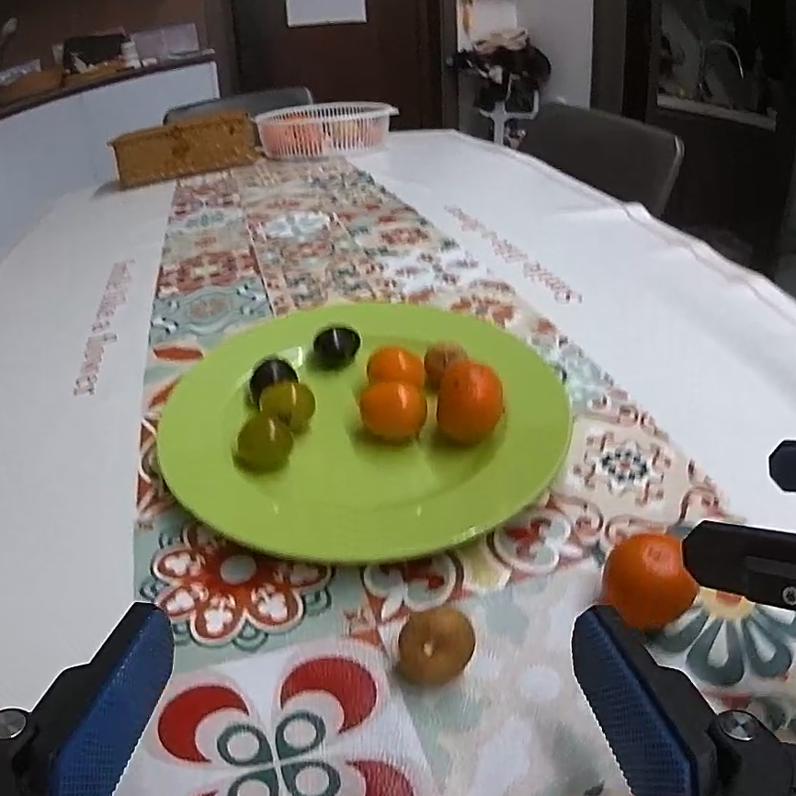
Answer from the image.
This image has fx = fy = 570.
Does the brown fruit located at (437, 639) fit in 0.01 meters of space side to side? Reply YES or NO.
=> NO
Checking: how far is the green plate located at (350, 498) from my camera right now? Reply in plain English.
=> Depth: 0.263 meters.
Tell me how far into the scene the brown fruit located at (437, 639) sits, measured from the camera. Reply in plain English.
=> It's 0.185 meters away.
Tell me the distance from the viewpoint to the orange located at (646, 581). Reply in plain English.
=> The orange located at (646, 581) sits about 0.189 meters away.
